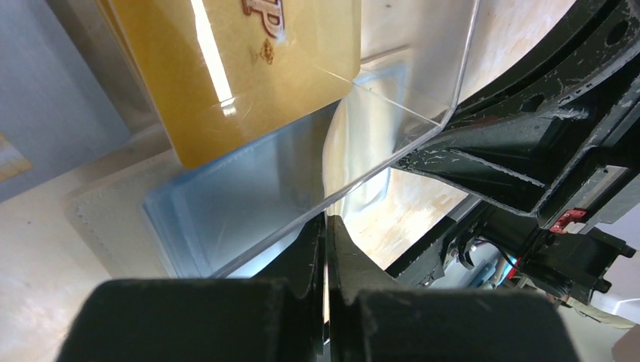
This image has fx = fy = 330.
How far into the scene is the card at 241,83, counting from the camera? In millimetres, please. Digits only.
73
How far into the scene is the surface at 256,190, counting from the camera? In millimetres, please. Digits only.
141
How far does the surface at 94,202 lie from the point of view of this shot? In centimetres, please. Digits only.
9.9
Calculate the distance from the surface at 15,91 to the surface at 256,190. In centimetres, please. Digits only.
8.4
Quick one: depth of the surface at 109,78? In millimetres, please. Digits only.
83
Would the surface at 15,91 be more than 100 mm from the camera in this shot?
No
